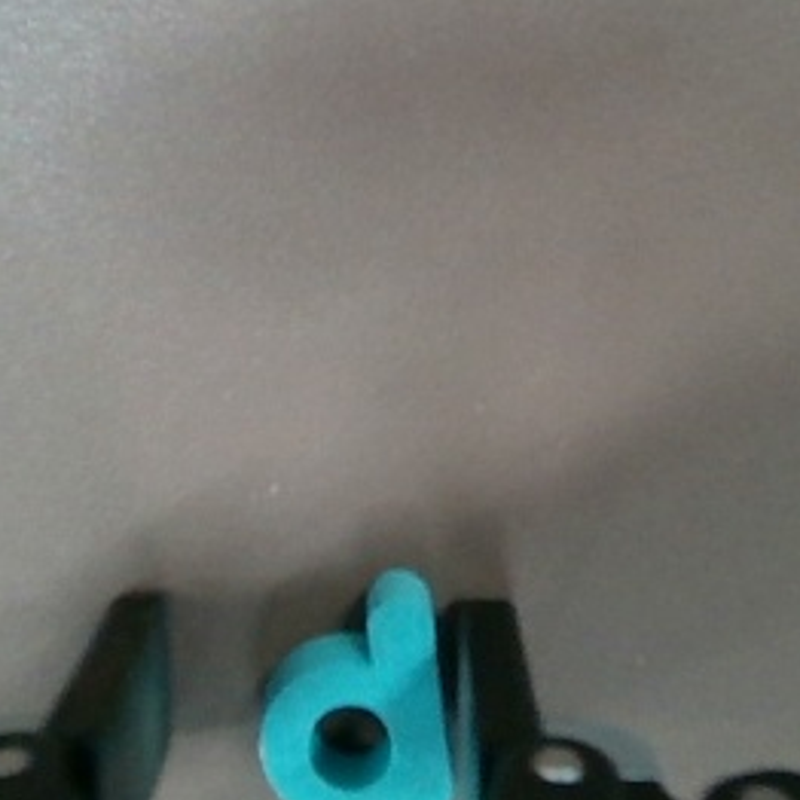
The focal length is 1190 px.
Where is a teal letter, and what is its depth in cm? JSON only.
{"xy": [343, 786], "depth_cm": 15.1}
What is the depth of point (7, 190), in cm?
14.5
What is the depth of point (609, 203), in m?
0.144
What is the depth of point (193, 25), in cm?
14.1
